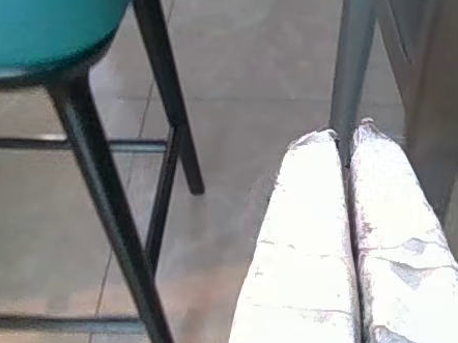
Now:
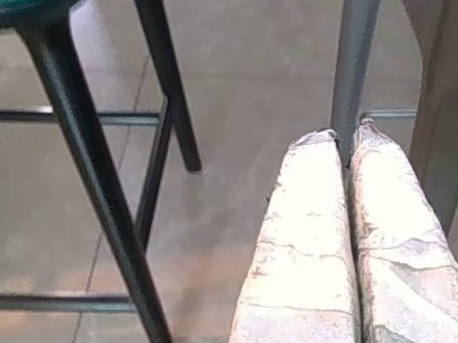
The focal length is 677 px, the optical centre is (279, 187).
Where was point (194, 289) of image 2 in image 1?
[198, 307]
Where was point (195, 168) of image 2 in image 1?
[198, 190]
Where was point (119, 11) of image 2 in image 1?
[126, 40]
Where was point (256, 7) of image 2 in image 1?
[256, 32]
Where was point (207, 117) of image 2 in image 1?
[210, 140]
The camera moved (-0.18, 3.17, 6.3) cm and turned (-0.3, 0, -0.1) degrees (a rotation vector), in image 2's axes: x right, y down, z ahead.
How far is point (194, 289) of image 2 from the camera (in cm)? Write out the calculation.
Match in image 1: (198, 307)
Lens distortion: small
With the camera's turn undone = (198, 307) rotated by (0.3, 0, 0.1) degrees = (198, 303)
Shift in y = 303 − 289 = 14 px
Pixels from centre = 303 − 187 = 116 px
Depth = (focal length × move down − pixels from centre × move ahead) ÷ shift = (677 × 3.17 − 116 × 6.3) ÷ 14 = (2146.09 − 730.8) ÷ 14 = 1415.29 ÷ 14 = 101.1 cm
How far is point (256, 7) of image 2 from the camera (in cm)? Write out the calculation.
Match in image 1: (256, 32)
Lens distortion: small
With the camera's turn undone = (256, 32) rotated by (0.3, 0, 0.1) degrees = (256, 28)
Shift in y = 28 − 7 = 21 px
Pixels from centre = 28 − 187 = -159 px
Depth = (focal length × move down − pixels from centre × move ahead) ÷ shift = (677 × 3.17 − (-159) × 6.3) ÷ 21 = (2146.09 − (-1001.7)) ÷ 21 = 3147.79 ÷ 21 = 149.9 cm
